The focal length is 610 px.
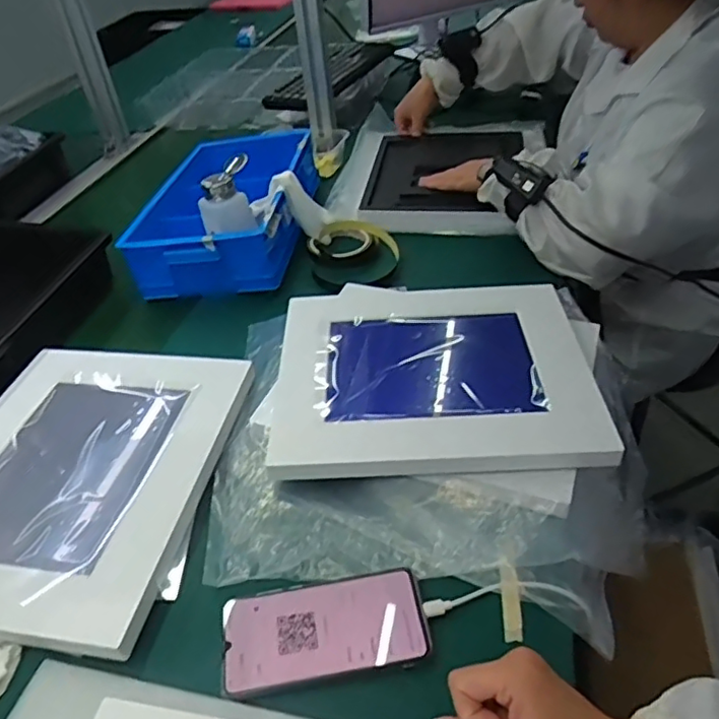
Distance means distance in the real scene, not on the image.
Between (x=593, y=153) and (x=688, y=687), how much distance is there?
69.3 centimetres

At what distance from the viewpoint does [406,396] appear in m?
0.57

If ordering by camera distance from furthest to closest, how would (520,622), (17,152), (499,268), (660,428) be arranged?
(660,428), (17,152), (499,268), (520,622)

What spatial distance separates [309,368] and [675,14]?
63.2cm

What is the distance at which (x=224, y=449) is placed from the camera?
0.57 metres

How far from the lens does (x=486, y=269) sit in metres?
0.81

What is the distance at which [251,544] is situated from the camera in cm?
50.0

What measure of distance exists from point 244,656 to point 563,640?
0.753ft

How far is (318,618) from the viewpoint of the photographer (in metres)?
0.45

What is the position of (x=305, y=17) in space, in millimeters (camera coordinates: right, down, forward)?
(-86, -542, 964)

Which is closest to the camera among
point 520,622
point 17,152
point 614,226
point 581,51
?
point 520,622

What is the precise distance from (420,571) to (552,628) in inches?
4.08

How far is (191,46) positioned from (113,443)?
6.488 feet

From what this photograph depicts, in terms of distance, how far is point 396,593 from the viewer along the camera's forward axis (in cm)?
45.6

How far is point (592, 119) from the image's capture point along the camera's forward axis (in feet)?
2.68

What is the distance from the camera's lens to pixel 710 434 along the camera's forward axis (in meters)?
1.25

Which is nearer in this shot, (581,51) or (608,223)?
(608,223)

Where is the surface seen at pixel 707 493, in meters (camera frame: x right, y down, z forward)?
(0.747, 0.287, 1.304)

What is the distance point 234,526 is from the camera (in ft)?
1.68

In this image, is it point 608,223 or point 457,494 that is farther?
point 608,223

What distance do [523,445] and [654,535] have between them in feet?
1.95

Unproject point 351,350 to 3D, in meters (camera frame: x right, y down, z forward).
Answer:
(-0.008, -0.009, 0.616)

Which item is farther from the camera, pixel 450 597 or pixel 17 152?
pixel 17 152
